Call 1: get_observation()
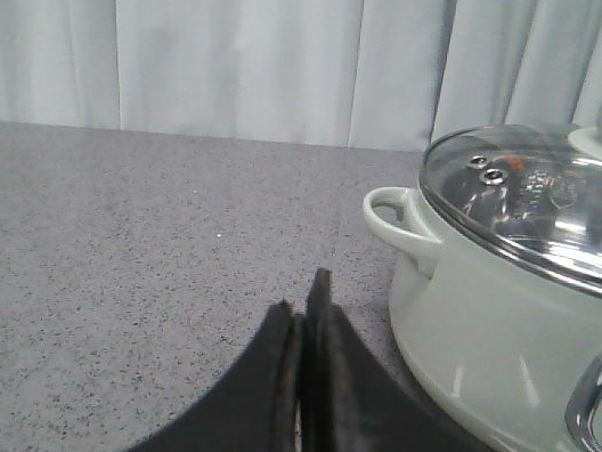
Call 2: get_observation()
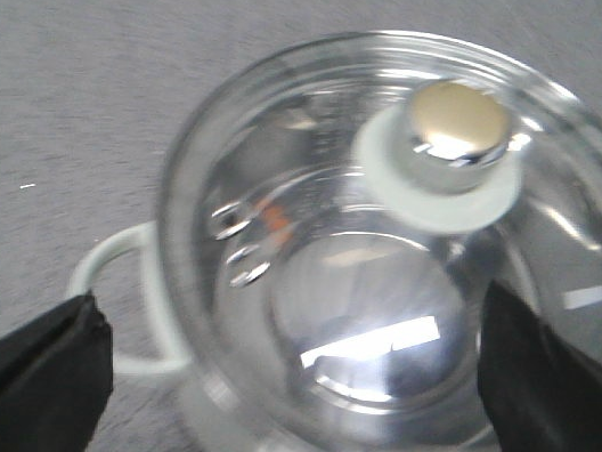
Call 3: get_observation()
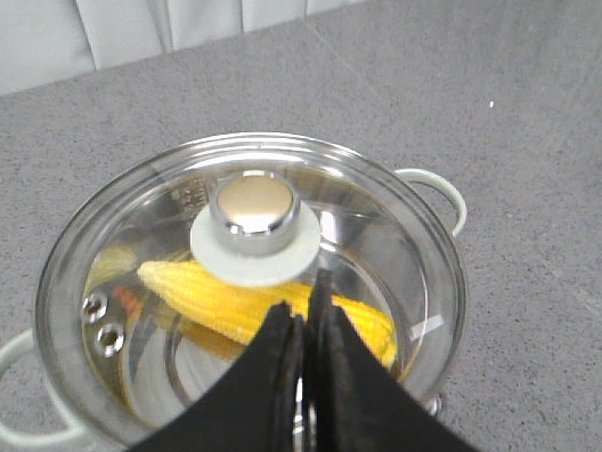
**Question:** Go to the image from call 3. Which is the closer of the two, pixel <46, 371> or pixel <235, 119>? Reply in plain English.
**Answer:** Measured from the camera, the closer of pixel <46, 371> and pixel <235, 119> is pixel <46, 371>.

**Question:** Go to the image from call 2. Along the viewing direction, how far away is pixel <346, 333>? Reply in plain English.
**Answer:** The distance between the lens and pixel <346, 333> is 33.3 centimeters.

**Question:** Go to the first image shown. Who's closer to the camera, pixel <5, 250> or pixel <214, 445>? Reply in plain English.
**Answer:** Comparing pixel <5, 250> and pixel <214, 445>, the smaller distance from the camera belongs to pixel <214, 445>.

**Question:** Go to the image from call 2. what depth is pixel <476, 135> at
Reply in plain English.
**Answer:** The range from the camera to pixel <476, 135> is 20.9 centimeters.

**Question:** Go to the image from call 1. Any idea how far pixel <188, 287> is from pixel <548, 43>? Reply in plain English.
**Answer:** Pixel <548, 43> lies at a distance from pixel <188, 287> of about 56.3 centimeters.

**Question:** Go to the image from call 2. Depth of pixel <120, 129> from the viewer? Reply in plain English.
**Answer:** The distance from the camera to pixel <120, 129> is 46.4 centimeters.

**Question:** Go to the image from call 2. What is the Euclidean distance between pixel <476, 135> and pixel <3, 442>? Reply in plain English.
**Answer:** Straight-line distance, pixel <476, 135> to pixel <3, 442>: 18.2 centimeters.

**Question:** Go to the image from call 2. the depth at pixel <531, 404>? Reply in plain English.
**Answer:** The depth of pixel <531, 404> is 8.7 centimeters.

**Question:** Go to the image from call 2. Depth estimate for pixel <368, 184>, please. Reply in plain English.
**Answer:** Judging by eye, pixel <368, 184> is 22.7 centimeters from the camera.

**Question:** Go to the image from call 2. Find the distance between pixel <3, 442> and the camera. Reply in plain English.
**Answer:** Looking through the camera, pixel <3, 442> is about 7.2 centimeters away.

